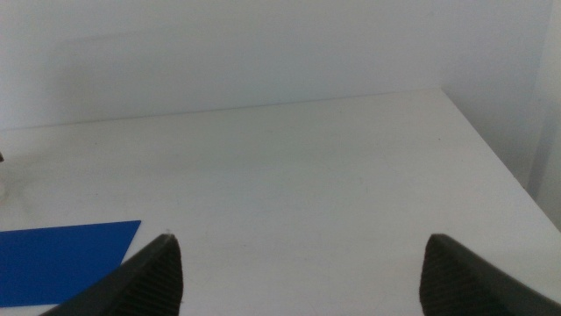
Operator: What's the depth of the mat at pixel [61, 250] in this frame?
A) 8.3 centimetres
B) 3.8 centimetres
C) 17.8 centimetres
D) 38.6 centimetres
Robot: D)
Operator: How far is the spot at [429, 73] beyond the table at pixel [307, 176] as seen from the camera?
A) 31.5 centimetres
B) 16.8 centimetres
C) 111.2 centimetres
D) 59.2 centimetres
Robot: B)
Operator: Estimate depth: the spot at [187, 110].
A) 27.1 centimetres
B) 17.5 centimetres
C) 65.5 centimetres
D) 42.2 centimetres
Robot: C)
Operator: does the spot at [247, 199] exceed 87 centimetres in distance from the camera
A) No
B) Yes
Robot: A)
Operator: Is the distance from the camera to the spot at [359, 232] greater than the distance to the spot at [350, 161]?
A) Yes
B) No
Robot: B)
Operator: camera to the spot at [457, 75] distance pls
A) 89.1 centimetres
B) 62.3 centimetres
Robot: B)
